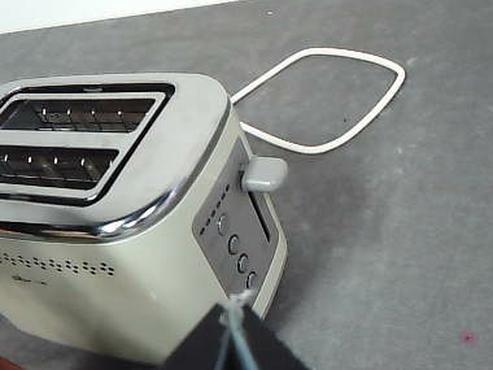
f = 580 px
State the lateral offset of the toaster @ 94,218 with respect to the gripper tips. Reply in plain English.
To line the gripper up with the toaster @ 94,218, it needs to move 81 mm to the left.

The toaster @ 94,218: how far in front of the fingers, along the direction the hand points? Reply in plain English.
The approach-axis offset between the TCP and the toaster @ 94,218 is 191 mm.

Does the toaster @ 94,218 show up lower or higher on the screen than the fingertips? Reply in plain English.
In the picture, the toaster @ 94,218 appears higher than the fingertips.

